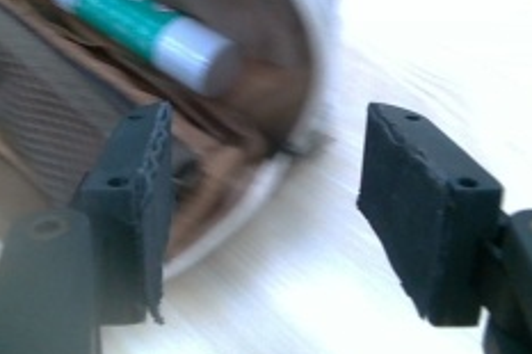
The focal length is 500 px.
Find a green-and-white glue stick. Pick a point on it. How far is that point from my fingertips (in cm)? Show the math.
Where the fingertips would meet: at (264, 140), depth ≈ 11.2 cm
Green-and-white glue stick: at (188, 49), depth ≈ 16.9 cm
Forward = object depth − fingertip depth = 16.9 − 11.2 = 5.7 cm
Right of the fingertips ≈ -2.1 cm
Down from the fingertips ≈ -2.8 cm
Straight-line distance = √(forward² + right² + down²) = √(5.7² + (-2.1)² + (-2.8)²) = 6.7 cm
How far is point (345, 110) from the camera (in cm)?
21.1
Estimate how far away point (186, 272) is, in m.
0.172
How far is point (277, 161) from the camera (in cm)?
16.4
